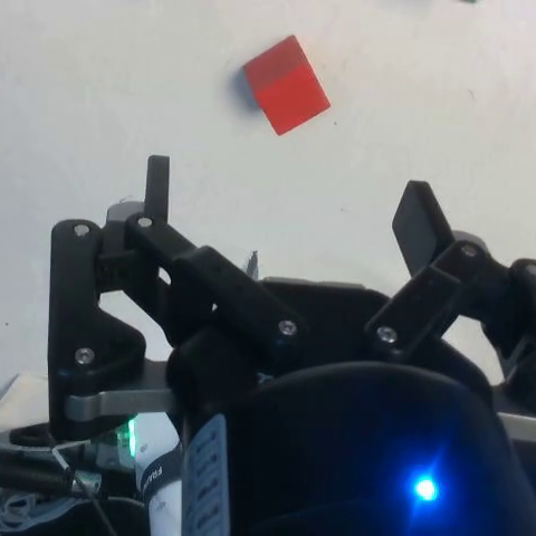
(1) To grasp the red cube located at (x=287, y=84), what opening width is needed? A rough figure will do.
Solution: about 51 mm
